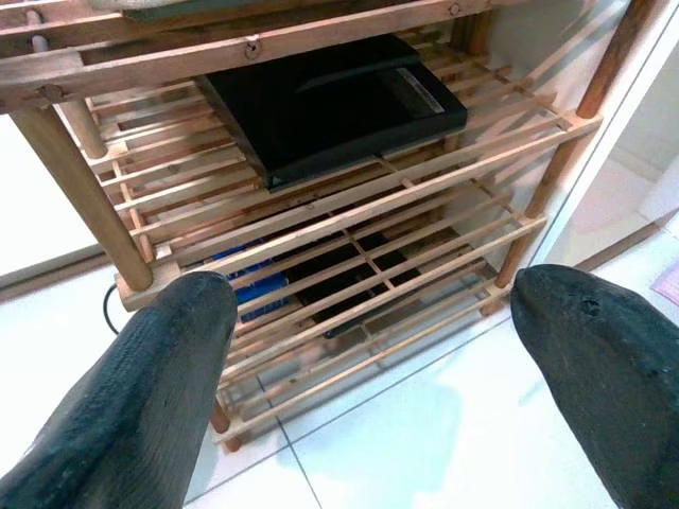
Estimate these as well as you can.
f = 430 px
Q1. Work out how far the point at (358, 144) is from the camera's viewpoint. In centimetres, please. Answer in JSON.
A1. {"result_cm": 46}

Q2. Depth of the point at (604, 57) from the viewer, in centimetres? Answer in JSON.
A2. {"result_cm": 50}

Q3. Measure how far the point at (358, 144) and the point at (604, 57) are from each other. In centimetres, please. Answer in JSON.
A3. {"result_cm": 32}

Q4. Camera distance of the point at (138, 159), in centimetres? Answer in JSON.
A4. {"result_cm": 51}

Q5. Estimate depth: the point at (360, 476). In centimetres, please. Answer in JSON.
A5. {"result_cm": 68}

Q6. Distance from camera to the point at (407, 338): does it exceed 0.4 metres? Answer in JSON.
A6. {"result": true}

